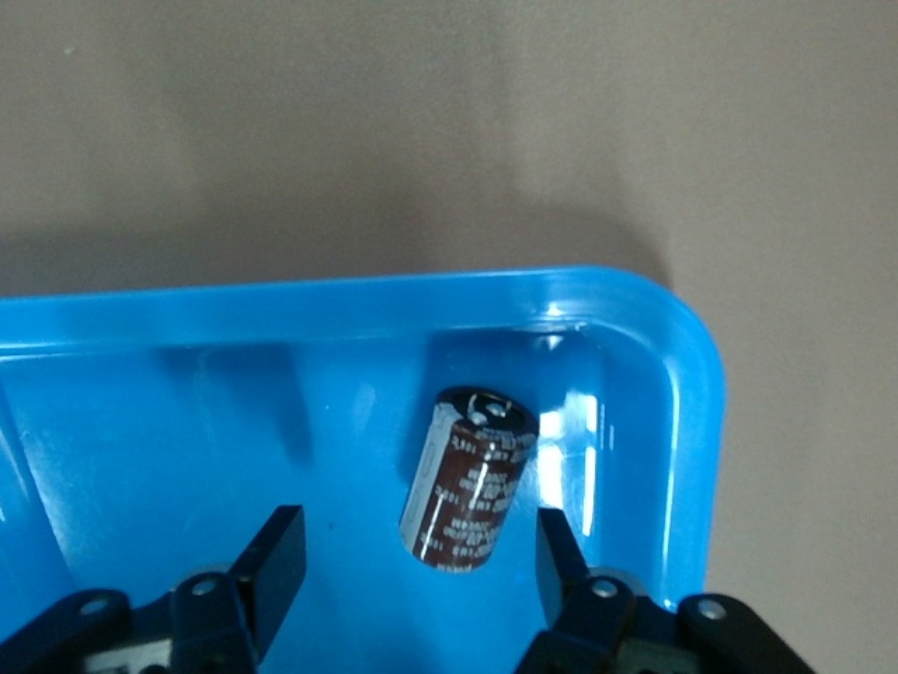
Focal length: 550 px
Operator: Before I do anything, I need to know how wide the dark brown capacitor is. No need to be exact.
Robot: Around 3 cm
Operator: The dark brown capacitor: how long? No need to be exact.
Robot: Around 5 cm
Operator: From the dark brown capacitor located at column 472, row 480, how far is the tray located at column 696, row 367? No need to be exact.
Robot: Around 6 cm
